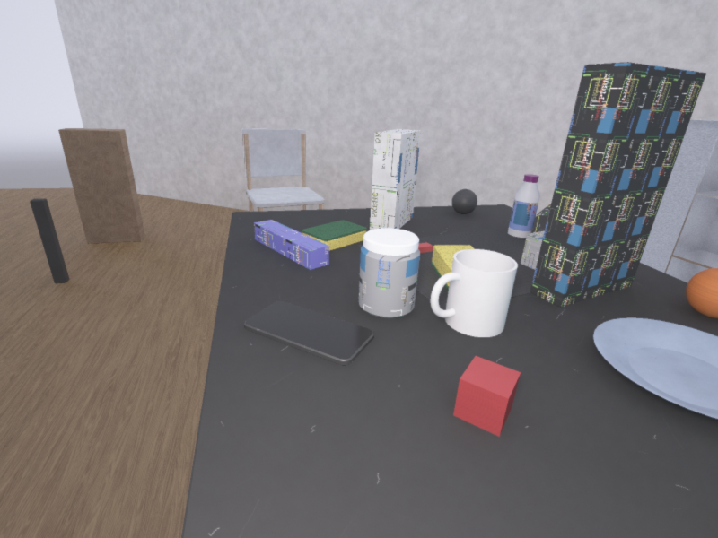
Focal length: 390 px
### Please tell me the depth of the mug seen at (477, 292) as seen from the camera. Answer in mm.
roughly 473 mm

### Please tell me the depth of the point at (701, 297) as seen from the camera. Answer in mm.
roughly 551 mm

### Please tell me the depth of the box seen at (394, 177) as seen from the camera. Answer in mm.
roughly 823 mm

